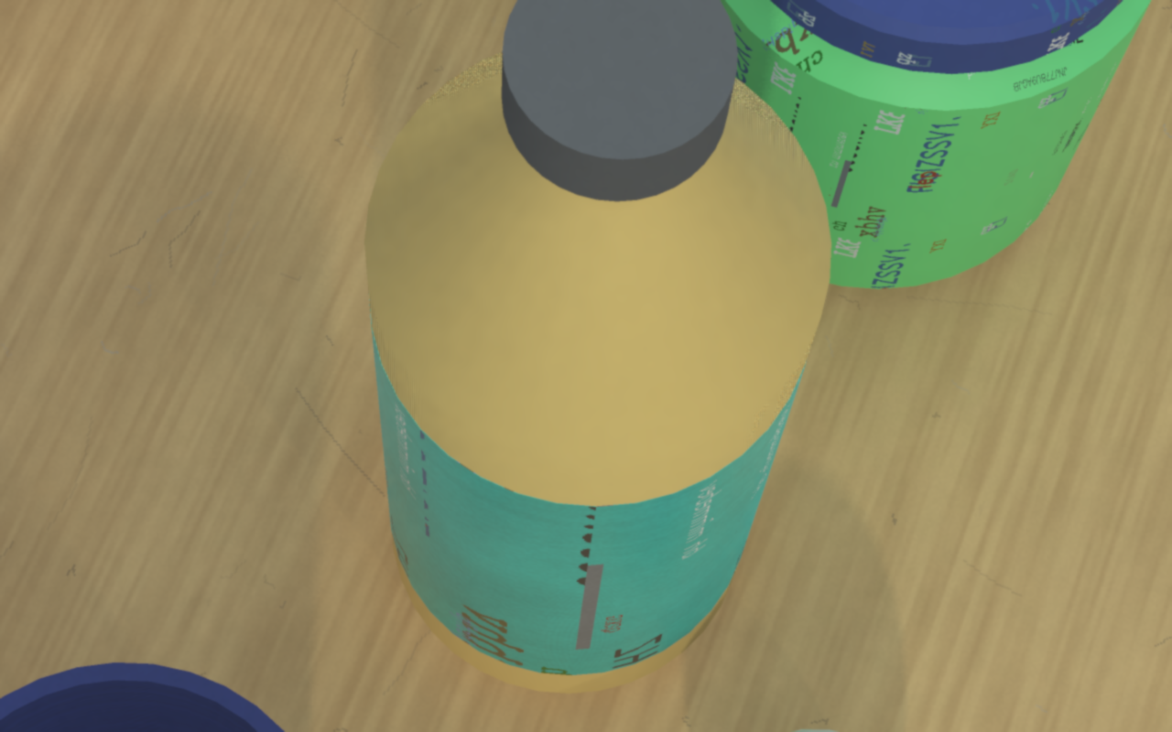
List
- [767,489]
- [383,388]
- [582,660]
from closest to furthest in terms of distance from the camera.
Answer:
[383,388] < [582,660] < [767,489]

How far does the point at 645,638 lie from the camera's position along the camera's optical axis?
0.487 meters

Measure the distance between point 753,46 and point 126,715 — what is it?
0.524ft

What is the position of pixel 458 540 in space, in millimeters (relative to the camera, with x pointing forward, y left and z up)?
(443, 21, -29)

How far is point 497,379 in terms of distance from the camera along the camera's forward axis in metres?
0.378

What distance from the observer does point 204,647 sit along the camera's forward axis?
0.517 m

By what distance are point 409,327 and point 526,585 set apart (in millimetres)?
78

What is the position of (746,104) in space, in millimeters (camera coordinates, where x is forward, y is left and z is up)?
(386, -23, 38)

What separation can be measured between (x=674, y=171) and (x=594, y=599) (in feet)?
0.425

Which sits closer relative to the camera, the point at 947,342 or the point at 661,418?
the point at 661,418

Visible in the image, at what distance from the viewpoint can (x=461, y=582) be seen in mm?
466

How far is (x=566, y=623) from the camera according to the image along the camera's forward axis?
18.41 inches

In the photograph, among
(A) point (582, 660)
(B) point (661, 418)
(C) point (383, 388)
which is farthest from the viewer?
(A) point (582, 660)

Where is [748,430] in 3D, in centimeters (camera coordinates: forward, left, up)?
(39.6, -2.4, -1.0)

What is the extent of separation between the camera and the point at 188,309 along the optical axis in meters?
0.541

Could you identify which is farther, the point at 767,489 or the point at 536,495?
the point at 767,489

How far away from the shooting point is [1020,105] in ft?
1.538

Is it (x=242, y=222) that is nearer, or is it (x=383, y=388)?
(x=383, y=388)

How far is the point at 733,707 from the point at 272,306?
12.4 cm

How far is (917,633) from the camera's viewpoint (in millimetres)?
524

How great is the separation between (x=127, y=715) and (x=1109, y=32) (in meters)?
0.208

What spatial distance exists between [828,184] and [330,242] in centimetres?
10.9

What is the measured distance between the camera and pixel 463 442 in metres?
0.394
